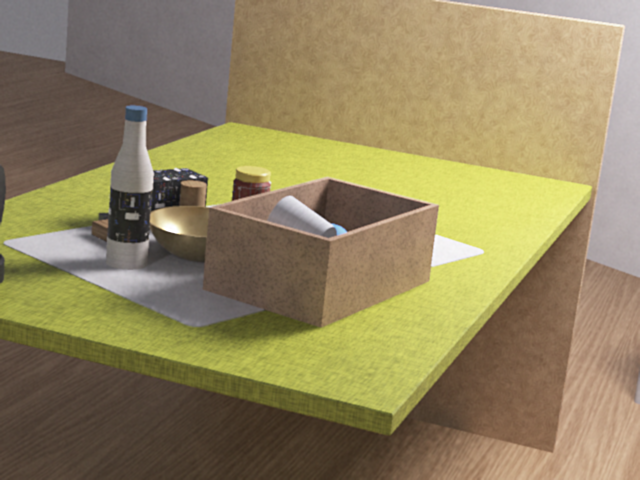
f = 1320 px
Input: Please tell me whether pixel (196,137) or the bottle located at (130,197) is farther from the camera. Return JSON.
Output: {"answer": "pixel (196,137)"}
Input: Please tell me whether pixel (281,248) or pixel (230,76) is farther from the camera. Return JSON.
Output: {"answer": "pixel (230,76)"}
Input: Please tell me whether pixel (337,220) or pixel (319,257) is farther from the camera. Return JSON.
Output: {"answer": "pixel (337,220)"}
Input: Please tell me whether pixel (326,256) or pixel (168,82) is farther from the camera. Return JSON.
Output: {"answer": "pixel (168,82)"}
